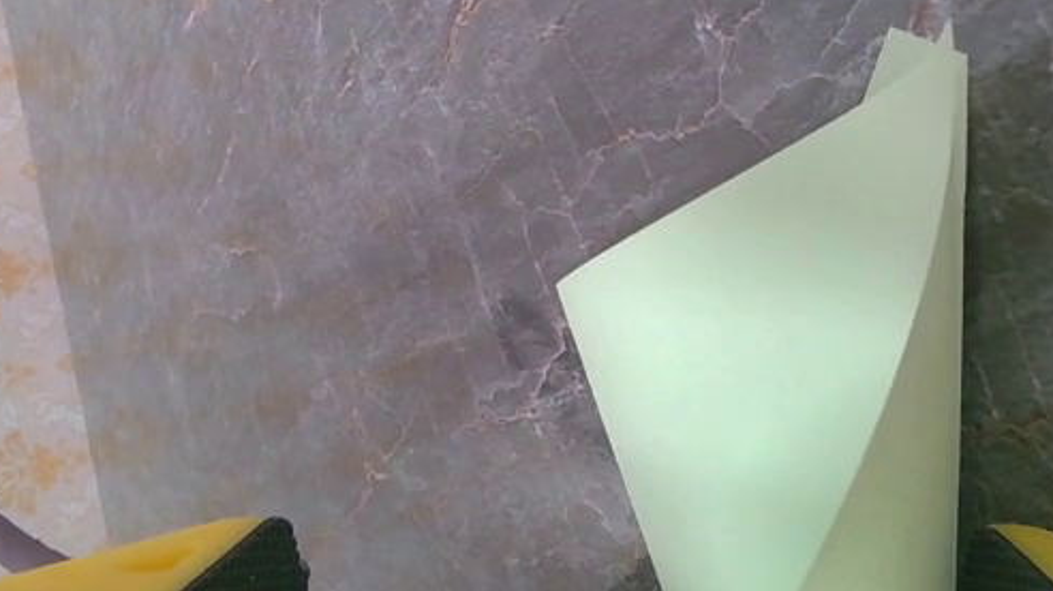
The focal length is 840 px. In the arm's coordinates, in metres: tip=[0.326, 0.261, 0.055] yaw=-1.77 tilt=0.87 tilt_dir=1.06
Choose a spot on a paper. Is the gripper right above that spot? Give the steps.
Paper: at (769, 337)
Where the gripper would land: (796, 471)
Error right in the image: about -0.007 m
Error up in the image: about 0.017 m
Image right, in the arm's axes = (cos(yaw), sin(yaw)) = (cos(-1.77), sin(-1.77)) = (-0.198, -0.980)
Image up, in the arm's axes = (-sin(yaw), cos(yaw)) = (0.980, -0.198)
Move = error right * image right + error up * image up = -0.007 * (-0.198, -0.980) + 0.017 * (0.980, -0.198) = (0.018, 0.003) m
Goal = tip + move = (0.326, 0.261) + (0.018, 0.003) = (0.344, 0.264) m
Length of the move = sqrt(0.018^2 + 0.003^2) = 0.018 m
Lined up (within 0.02 m)? 0.018 < 0.02, so yes
